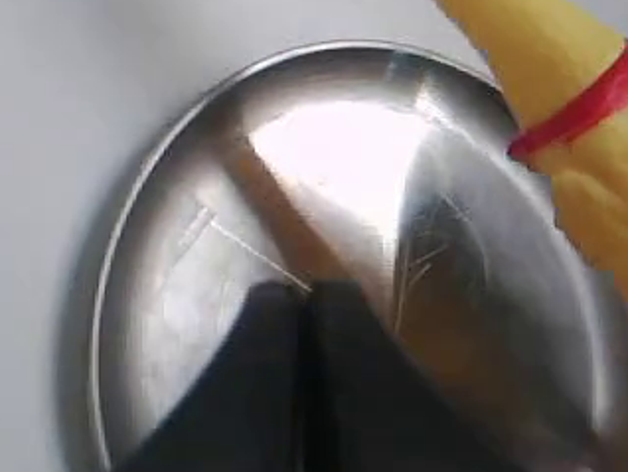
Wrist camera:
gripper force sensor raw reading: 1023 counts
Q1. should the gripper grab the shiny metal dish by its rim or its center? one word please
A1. rim

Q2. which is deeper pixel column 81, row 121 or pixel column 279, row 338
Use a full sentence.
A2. In terms of distance to the camera, between pixel column 81, row 121 and pixel column 279, row 338 the larger belongs to pixel column 81, row 121.

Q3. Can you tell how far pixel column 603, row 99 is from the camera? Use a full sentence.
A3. Along the camera's viewing axis, pixel column 603, row 99 is 0.227 m out.

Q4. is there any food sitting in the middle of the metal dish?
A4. no, there's no food in the middle of the dish.

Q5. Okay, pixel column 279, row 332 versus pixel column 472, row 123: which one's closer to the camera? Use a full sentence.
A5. Measured from the camera, the closer of pixel column 279, row 332 and pixel column 472, row 123 is pixel column 279, row 332.

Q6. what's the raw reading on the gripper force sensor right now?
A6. the gripper force sensor reads 1023 counts.

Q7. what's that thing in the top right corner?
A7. it's a yellow, rubbery-looking object with a red band around it.

